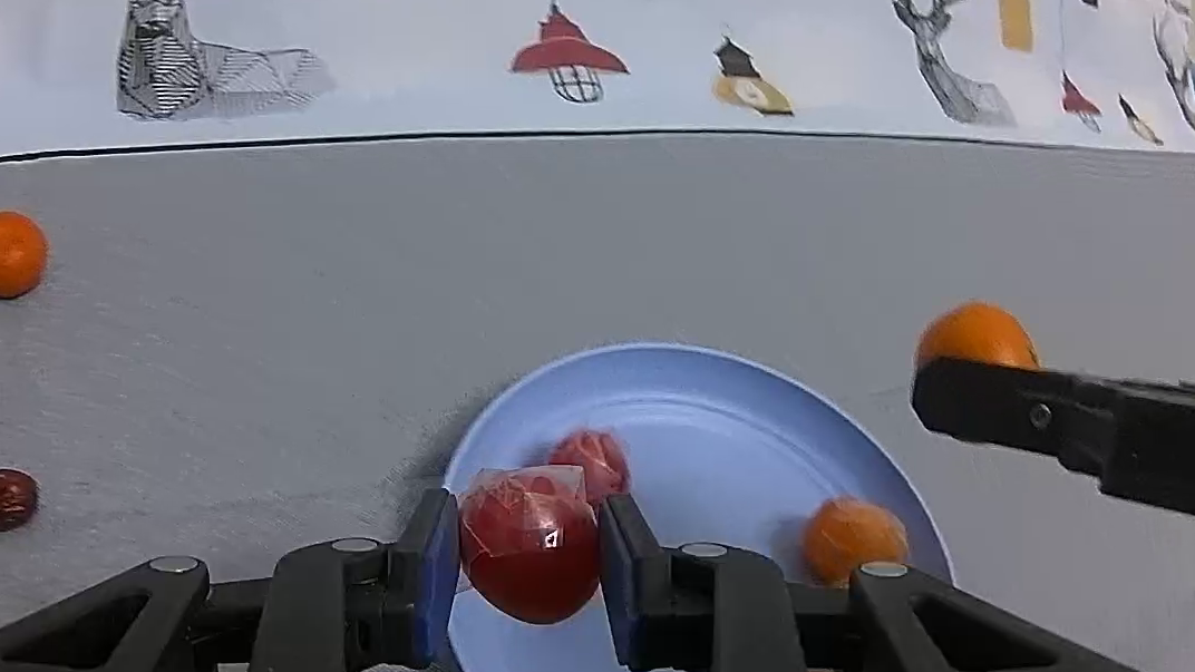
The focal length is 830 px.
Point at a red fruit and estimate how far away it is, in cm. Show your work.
Position in the image: (603, 442)
Edges: (568, 436), (625, 491)
Size in the image = √((625 - 568)² + (491 - 436)²) = 79 px
True size ≈ 2.8 cm
Distance = focal length · true size / size in the image = 830 · 2.8 / 79 = 29.4 cm
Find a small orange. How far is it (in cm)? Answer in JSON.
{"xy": [2, 252], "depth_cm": 28.8}
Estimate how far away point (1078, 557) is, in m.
0.33
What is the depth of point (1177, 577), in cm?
32.9
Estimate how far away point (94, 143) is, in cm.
37.9
